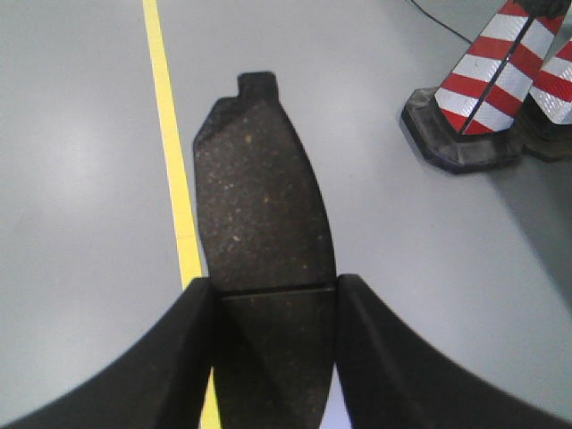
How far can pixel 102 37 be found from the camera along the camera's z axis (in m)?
1.672

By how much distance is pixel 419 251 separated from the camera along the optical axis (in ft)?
4.211

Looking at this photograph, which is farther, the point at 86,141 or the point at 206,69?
the point at 206,69

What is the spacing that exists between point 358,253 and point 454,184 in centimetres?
44.6

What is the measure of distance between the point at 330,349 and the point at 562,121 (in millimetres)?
1748

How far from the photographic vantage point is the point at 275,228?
0.380 ft

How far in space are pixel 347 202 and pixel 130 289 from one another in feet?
2.197

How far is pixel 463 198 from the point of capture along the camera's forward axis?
1.419 meters

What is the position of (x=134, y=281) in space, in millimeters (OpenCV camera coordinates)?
(-359, 221, 1129)

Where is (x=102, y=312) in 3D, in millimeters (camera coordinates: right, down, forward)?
(-419, 285, 1076)

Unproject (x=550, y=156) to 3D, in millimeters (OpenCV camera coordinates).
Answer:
(952, -131, 1544)

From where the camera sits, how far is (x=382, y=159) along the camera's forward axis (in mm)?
1479

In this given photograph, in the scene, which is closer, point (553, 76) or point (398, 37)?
point (553, 76)

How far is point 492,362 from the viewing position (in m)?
1.119

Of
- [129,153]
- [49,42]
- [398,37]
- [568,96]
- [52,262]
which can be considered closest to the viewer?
[52,262]

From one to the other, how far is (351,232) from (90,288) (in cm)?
71.9

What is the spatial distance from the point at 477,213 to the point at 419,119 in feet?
1.244

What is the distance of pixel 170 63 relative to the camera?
1.633 meters

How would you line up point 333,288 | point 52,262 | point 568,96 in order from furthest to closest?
1. point 568,96
2. point 52,262
3. point 333,288

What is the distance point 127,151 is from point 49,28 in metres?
0.695

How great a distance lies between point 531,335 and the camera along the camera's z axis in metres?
1.175

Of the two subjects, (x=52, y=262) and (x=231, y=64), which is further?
(x=231, y=64)

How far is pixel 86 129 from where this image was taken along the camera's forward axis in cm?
140.6
